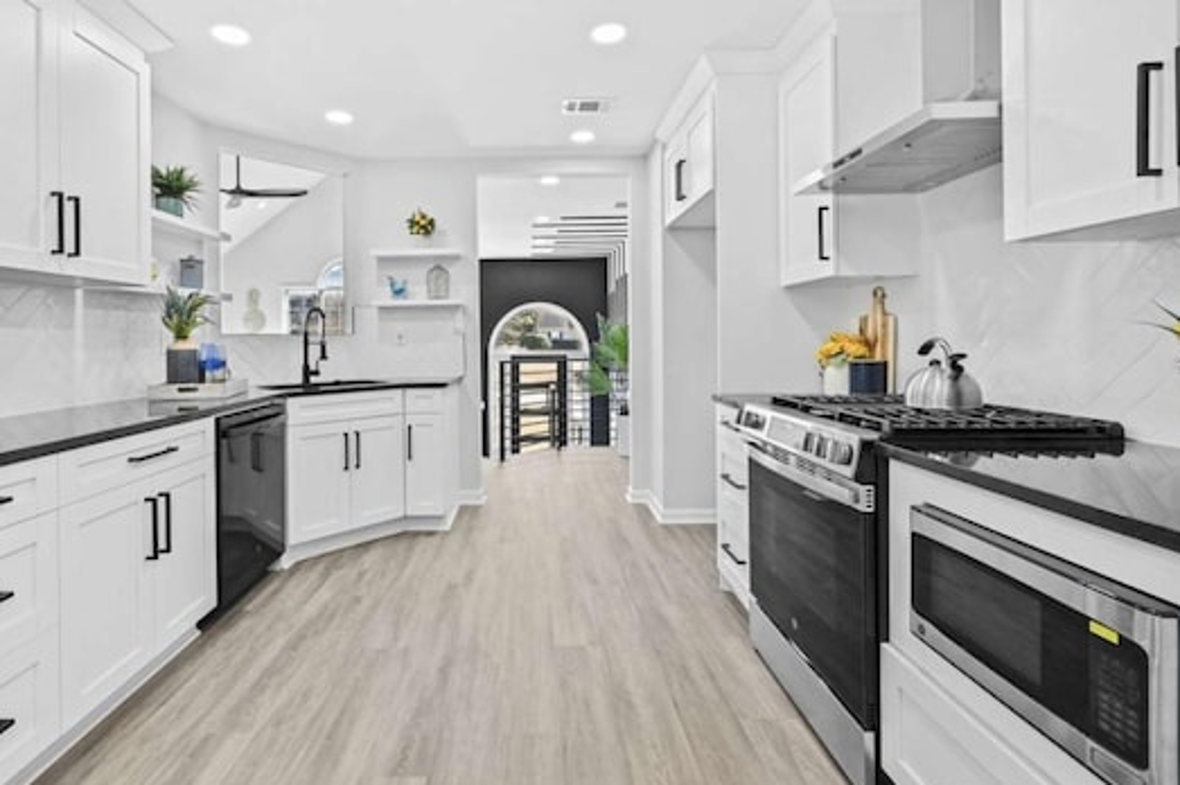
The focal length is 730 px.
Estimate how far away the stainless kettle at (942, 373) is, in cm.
229.3
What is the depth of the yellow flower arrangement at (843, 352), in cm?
317.4
